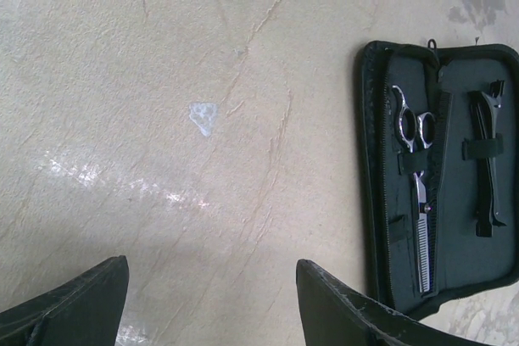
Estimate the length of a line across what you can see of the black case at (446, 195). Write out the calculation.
Real span: about 21.2 cm
Endpoints: (442, 48), (449, 300)
Apparent span = sqrt((449 - 442)^2 + (300 - 48)^2) = 252 px
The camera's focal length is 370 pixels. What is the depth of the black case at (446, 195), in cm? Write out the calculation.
Depth = focal length * real span / apparent span = 370 * 21.2 / 252 = 31.1 cm
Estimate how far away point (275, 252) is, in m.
0.22
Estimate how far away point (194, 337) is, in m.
0.19
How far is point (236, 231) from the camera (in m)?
0.20
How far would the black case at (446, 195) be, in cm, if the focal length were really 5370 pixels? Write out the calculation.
Depth = focal length * real span / apparent span = 5370 * 21.2 / 252 = 451.8 cm
